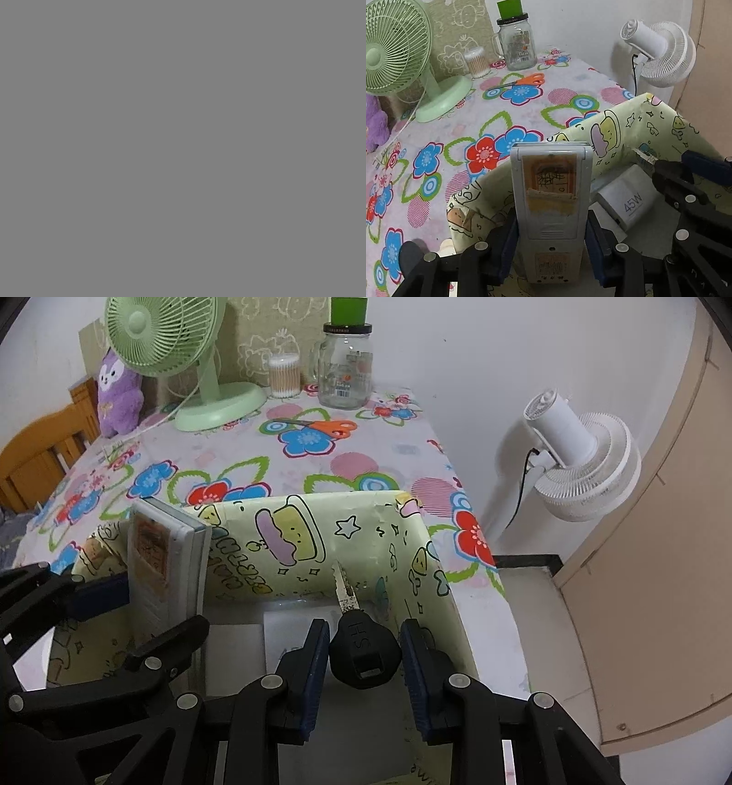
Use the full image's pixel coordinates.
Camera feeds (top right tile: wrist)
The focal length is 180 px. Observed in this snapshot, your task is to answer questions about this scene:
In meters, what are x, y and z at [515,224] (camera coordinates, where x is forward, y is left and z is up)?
(0.098, 0.020, -0.045)

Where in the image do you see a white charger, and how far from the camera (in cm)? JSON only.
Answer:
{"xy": [628, 199], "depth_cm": 14.5}

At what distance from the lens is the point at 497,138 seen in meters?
0.265

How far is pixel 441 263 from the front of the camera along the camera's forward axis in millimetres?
60

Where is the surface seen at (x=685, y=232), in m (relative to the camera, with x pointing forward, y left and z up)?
(0.058, -0.065, -0.037)

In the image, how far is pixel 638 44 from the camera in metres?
0.467

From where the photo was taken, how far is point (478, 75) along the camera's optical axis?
0.422 m

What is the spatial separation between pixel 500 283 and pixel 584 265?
0.356 ft

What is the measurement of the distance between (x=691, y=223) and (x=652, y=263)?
0.100 ft

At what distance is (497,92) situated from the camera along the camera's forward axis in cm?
35.3

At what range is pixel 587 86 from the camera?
326mm

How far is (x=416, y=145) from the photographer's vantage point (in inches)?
11.62

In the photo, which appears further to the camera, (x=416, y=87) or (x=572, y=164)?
(x=416, y=87)

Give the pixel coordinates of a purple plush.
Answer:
[366, 116]

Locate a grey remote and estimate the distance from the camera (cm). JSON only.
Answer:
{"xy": [551, 193], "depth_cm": 9.5}

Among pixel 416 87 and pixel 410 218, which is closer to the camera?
pixel 410 218

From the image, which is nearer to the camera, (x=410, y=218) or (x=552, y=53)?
(x=410, y=218)

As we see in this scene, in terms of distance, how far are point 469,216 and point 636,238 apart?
0.502 ft

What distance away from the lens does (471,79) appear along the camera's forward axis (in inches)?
16.62

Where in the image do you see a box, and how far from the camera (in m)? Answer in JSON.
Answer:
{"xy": [609, 136], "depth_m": 0.142}

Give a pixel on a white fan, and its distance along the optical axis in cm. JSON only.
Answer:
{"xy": [661, 50], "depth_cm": 45.7}

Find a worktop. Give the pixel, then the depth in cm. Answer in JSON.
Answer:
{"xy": [439, 128], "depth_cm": 31.3}

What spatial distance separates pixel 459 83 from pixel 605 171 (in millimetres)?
395
